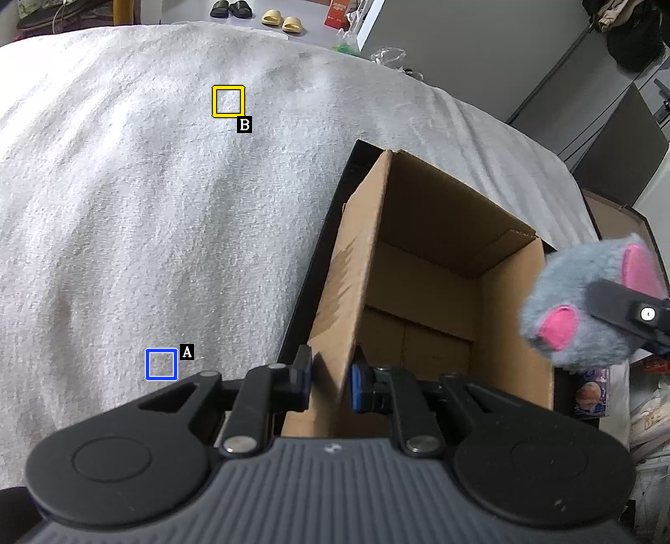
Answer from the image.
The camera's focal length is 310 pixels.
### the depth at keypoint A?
18.0cm

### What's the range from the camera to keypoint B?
31.8cm

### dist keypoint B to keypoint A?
30.4cm

